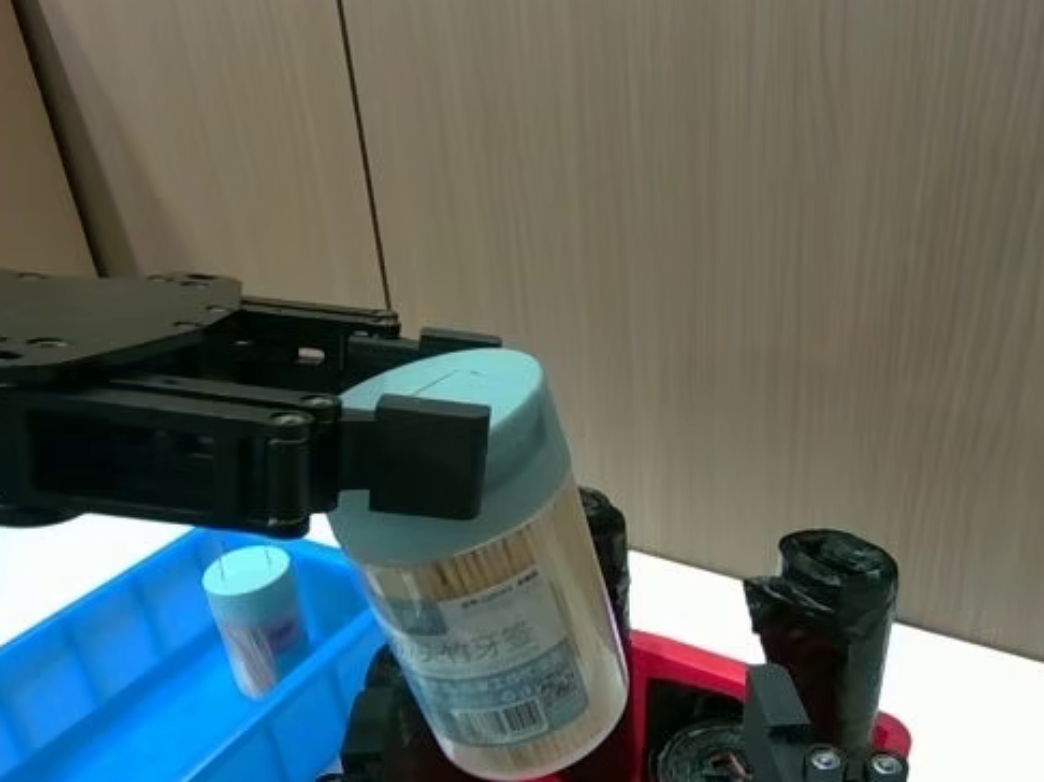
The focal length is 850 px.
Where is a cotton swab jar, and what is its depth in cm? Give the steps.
Position in the image: (497, 643)
Endpoints: (375, 595), (589, 539)
Apparent span = sqrt((589 - 375)^2 + (595 - 539)^2) = 221 px
Actual span ≈ 4.4 cm
Distance from the camera = focal length * actual span / apparent span = 850 * 4.4 / 221 = 16.9 cm
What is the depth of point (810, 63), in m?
0.44
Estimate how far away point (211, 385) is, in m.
0.13
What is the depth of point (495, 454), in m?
0.15
